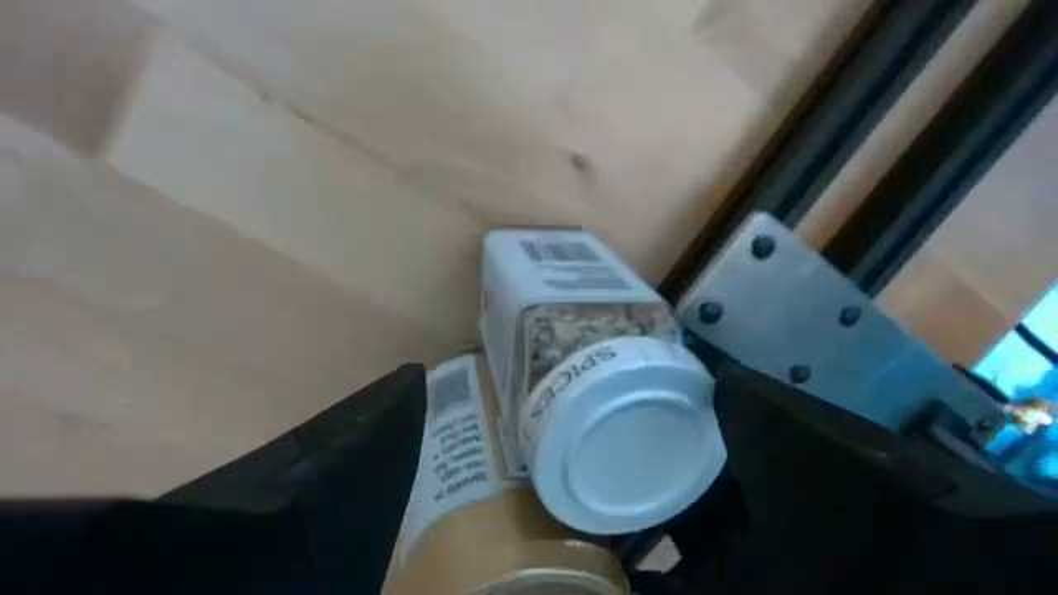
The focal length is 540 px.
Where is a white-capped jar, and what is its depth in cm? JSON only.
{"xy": [604, 382], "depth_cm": 11.4}
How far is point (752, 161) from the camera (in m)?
0.208
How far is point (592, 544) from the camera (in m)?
0.133
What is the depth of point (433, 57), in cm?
17.5
